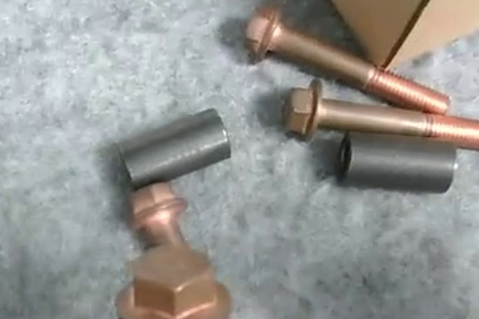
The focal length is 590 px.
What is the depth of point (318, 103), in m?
0.194
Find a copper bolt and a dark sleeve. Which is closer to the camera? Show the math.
Copper bolt: pixel (174, 309), depth ~ 10.7 cm
Dark sleeve: pixel (174, 148), depth ~ 18.9 cm
Depths: 10.7 < 18.9
Closer: copper bolt
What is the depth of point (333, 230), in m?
0.196
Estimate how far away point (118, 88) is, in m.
0.211
